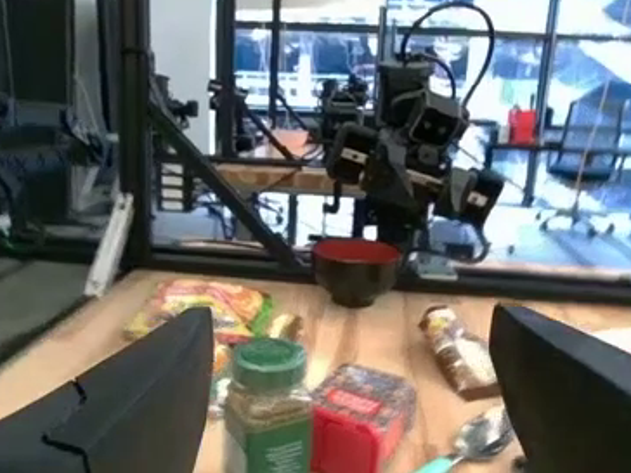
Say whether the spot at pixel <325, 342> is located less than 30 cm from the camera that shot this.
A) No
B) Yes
A)
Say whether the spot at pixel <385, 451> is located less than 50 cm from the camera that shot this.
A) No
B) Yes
B)
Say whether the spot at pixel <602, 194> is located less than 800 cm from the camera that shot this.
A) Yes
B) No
A)
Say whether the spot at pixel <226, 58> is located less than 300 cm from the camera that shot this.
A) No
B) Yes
B)
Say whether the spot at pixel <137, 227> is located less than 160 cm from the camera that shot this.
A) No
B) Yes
B)
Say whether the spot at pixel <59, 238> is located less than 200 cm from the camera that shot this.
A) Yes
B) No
A)
